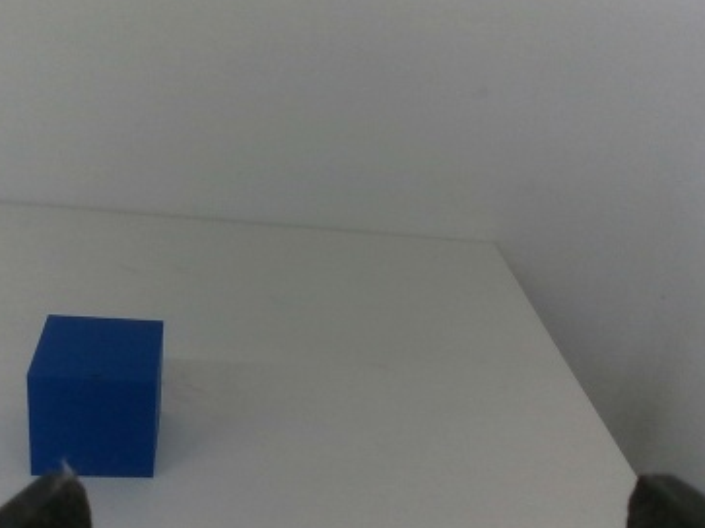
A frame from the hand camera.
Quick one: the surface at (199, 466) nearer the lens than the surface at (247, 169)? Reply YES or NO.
YES
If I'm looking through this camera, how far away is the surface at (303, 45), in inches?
23.7
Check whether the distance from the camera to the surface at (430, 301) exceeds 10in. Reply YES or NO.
YES
